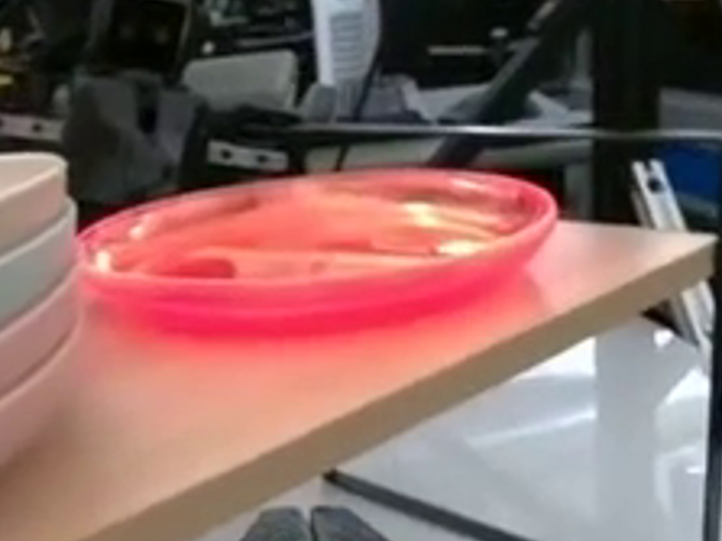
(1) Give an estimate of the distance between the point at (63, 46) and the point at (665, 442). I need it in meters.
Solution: 0.385 m
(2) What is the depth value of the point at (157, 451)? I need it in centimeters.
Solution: 23.2 cm
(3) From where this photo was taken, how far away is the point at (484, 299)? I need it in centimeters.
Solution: 32.2 cm
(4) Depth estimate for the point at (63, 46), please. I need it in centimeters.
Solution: 57.8 cm
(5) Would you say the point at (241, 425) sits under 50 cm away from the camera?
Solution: yes
